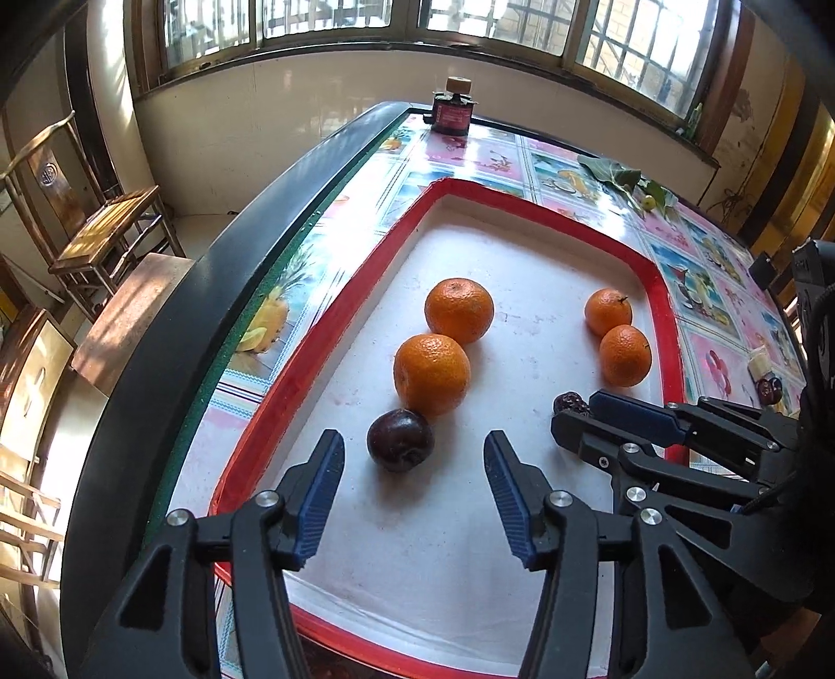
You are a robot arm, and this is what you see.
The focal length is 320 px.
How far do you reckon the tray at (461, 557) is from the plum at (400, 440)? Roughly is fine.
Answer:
2 in
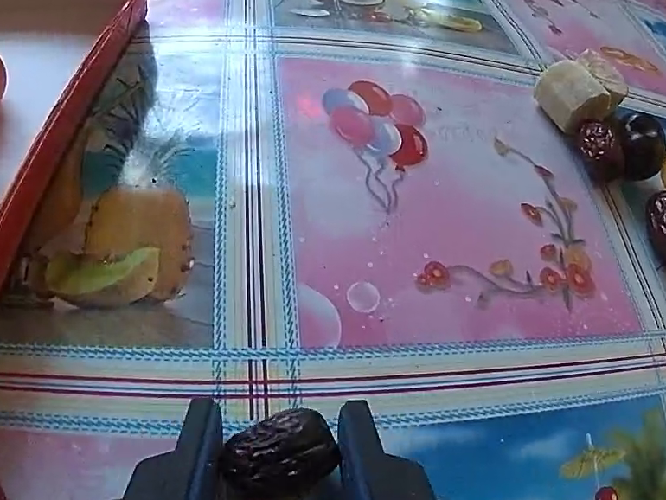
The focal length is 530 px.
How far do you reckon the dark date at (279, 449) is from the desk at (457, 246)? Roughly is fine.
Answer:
3 in
